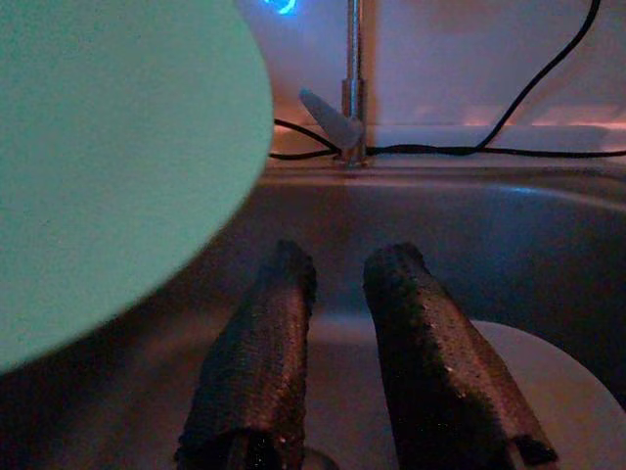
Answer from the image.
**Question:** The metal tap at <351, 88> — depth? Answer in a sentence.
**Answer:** In camera coordinates, the metal tap at <351, 88> has a depth of 40.6 centimeters.

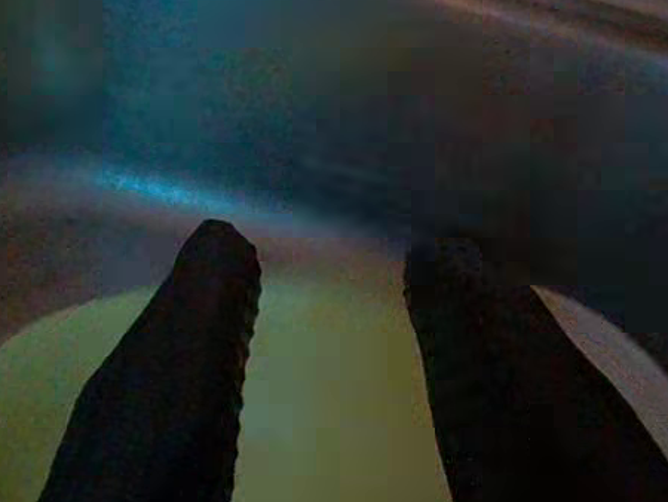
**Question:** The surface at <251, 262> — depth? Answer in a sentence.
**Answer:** In camera coordinates, the surface at <251, 262> has a depth of 8.9 centimeters.

